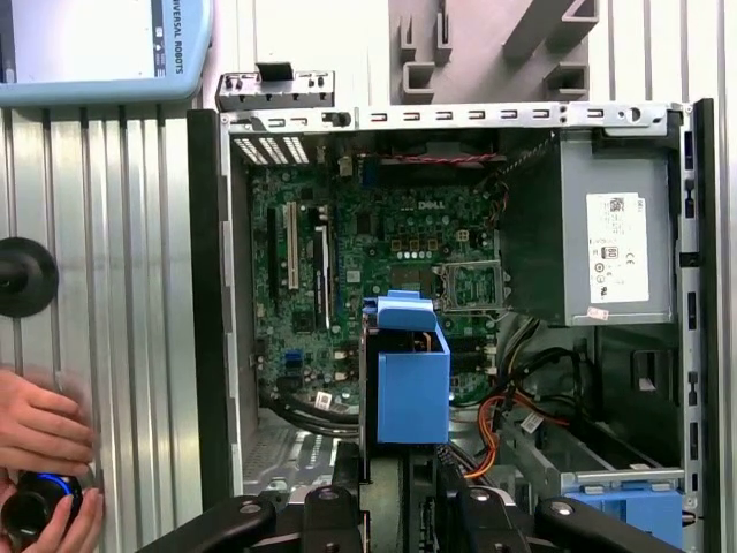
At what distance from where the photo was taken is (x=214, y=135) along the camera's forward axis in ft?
0.998

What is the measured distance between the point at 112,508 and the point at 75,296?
22.8cm

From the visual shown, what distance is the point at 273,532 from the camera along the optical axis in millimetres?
103

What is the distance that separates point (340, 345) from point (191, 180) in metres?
0.223

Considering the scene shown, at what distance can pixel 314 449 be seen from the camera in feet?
1.307

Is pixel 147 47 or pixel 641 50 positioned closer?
pixel 147 47

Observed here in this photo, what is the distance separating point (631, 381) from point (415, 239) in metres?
0.224

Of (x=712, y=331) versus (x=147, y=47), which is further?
(x=147, y=47)

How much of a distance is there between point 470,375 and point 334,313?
0.151 m

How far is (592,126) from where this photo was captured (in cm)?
30.9

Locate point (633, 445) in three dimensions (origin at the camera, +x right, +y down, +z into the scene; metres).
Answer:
(0.228, 0.140, 0.387)

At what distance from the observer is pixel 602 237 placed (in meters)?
0.323

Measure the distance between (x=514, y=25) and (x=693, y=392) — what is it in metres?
0.384

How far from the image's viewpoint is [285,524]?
0.106m

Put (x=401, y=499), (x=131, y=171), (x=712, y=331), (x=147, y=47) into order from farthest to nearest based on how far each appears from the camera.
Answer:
(x=131, y=171)
(x=147, y=47)
(x=712, y=331)
(x=401, y=499)

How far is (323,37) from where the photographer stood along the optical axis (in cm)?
47.3

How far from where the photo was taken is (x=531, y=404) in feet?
1.390

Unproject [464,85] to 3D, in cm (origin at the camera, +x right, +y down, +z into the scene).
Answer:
(9.9, -20.3, 46.9)

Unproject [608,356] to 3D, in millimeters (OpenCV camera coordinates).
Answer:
(237, 74, 446)

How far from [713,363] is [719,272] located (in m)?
0.063

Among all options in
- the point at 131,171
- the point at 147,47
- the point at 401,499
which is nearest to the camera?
the point at 401,499

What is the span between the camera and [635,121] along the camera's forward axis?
0.308m
